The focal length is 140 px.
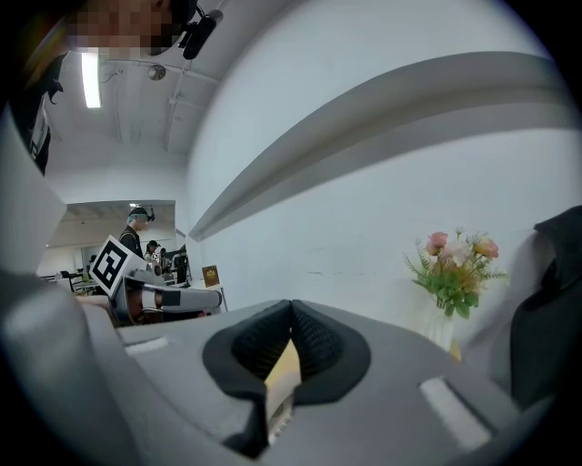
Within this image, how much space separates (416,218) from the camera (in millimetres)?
311

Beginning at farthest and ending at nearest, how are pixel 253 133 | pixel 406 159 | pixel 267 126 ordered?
1. pixel 253 133
2. pixel 267 126
3. pixel 406 159

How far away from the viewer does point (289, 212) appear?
0.639 metres

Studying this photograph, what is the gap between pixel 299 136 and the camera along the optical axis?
1.434ft

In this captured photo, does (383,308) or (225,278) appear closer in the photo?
(383,308)

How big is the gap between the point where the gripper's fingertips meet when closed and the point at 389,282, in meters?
0.427

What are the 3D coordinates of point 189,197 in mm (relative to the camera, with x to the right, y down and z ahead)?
(-1561, -540, 1774)

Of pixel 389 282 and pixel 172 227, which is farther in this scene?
pixel 172 227

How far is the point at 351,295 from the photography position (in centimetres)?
45.7

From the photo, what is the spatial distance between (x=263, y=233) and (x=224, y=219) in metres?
0.628

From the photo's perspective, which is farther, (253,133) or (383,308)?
(253,133)

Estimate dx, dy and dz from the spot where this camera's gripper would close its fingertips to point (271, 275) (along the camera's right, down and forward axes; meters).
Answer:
(-0.110, 0.195, 0.657)

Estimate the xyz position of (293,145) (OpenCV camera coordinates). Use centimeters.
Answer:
(0.6, -33.8, 47.8)

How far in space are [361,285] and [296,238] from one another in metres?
0.335

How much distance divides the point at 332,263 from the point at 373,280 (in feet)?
0.527

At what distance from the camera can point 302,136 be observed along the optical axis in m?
0.432

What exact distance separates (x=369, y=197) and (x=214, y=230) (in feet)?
4.995

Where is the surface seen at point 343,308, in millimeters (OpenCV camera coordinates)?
(202, 297, 478)

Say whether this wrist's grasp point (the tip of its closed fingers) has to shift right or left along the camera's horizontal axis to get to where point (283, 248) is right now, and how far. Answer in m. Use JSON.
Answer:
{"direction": "left", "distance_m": 0.036}

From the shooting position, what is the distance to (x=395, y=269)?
35.8cm

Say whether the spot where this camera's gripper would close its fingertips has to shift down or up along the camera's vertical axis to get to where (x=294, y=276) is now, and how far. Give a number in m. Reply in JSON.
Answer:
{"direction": "down", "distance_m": 0.159}

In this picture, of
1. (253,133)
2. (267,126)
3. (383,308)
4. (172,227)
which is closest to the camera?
(383,308)

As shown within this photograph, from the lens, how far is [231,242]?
1.110 metres

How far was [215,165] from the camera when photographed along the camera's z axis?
88.4cm

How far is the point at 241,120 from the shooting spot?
0.621 meters

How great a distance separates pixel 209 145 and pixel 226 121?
0.400m

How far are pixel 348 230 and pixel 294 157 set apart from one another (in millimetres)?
396
